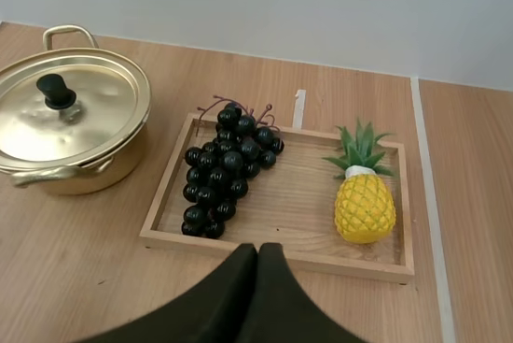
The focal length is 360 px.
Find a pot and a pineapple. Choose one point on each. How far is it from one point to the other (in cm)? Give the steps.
Pot: pixel (76, 102), depth ≈ 35.9 cm
Pineapple: pixel (364, 208), depth ≈ 33.1 cm
Offset across the image ≈ 30.0 cm
Depth offset = 35.9 − 33.1 = 2.8 cm
Straight-line distance = √(offset across the image² + depth offset²) = √(30.0² + 2.8²) = 30.1 cm
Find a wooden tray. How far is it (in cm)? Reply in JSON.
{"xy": [286, 208], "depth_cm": 38.7}
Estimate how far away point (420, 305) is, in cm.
34.9
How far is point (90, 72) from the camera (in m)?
0.396
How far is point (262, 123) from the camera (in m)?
0.422
